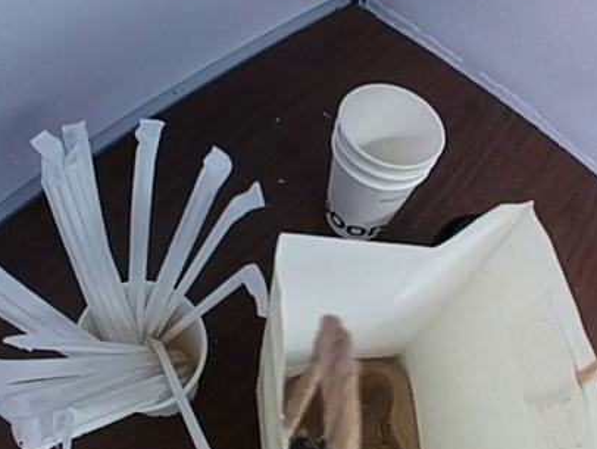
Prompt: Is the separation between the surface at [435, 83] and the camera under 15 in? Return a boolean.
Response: False

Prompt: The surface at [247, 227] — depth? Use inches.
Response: About 18.9 in.

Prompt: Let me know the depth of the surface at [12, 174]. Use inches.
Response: About 18.2 in.

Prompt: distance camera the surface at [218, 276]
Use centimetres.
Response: About 45.1 cm.

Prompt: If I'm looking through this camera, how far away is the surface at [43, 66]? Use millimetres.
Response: About 411 mm.

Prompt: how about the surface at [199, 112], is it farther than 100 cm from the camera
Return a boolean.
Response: False

